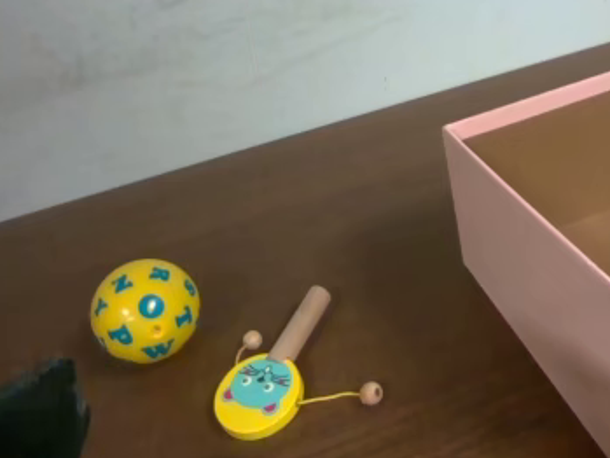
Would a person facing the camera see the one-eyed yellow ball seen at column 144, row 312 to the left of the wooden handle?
No

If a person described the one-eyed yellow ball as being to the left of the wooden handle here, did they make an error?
No

